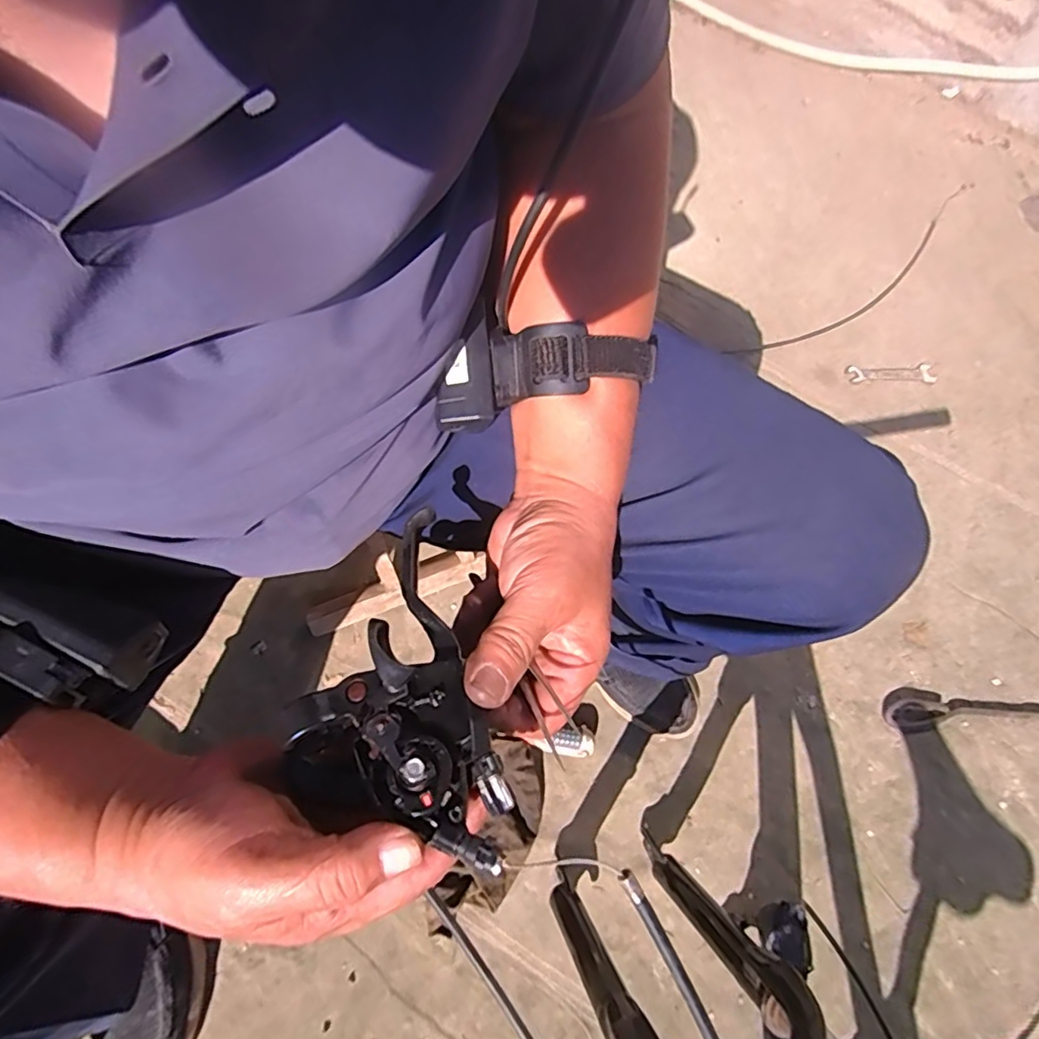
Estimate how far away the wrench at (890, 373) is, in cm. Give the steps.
Edges: (844, 373), (934, 374)
Actual size parallel to the image plane ≈ 15.1 cm
Size in pixels = sqrt((934 - 844)^2 + (374 - 373)^2) = 90 px
Focal length ≈ 580 px
Distance from the camera = focal length * actual size / size in pixels = 580 * 15.1 / 90 = 97.3 cm
